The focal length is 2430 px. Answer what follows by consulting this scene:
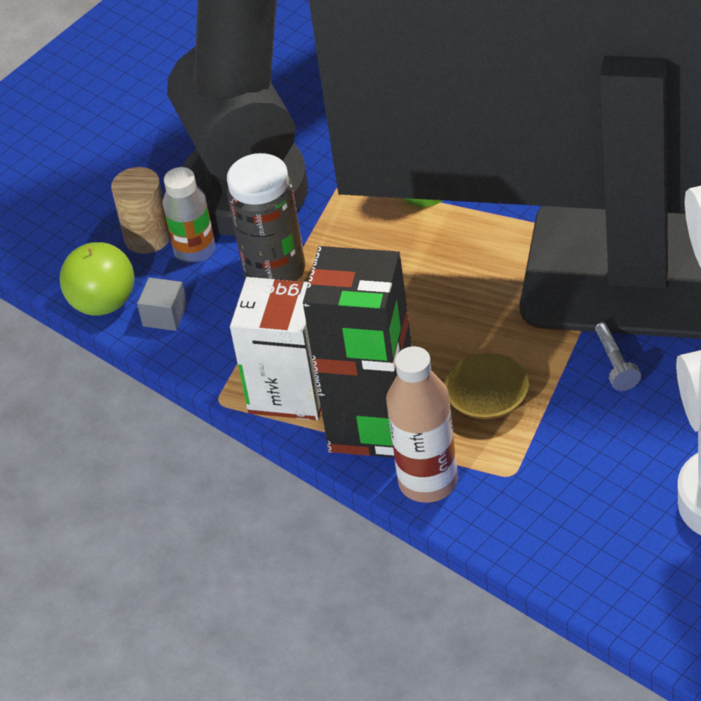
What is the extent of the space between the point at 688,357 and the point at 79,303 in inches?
25.38

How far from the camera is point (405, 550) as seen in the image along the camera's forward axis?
9.766 ft

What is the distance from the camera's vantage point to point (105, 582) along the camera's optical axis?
2993 millimetres

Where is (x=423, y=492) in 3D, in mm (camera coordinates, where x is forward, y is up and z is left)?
(2192, -128, -66)

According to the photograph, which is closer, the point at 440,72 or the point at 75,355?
the point at 440,72

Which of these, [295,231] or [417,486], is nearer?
[417,486]

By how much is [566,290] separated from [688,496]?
11.65 inches

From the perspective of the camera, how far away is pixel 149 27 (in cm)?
268.9

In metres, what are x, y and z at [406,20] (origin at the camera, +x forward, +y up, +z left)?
(2.173, 0.295, -0.050)

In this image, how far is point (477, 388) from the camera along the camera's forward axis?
228.2 centimetres

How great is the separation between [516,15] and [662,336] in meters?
0.36

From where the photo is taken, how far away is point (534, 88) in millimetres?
2206

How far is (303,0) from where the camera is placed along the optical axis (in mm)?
2693

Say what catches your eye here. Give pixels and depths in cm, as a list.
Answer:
- bowl (486, 385): 228.2 cm

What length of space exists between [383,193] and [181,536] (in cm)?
82.1

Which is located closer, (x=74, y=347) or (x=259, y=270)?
(x=259, y=270)

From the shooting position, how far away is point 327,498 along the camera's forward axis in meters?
3.04

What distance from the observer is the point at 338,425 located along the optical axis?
2.22 metres
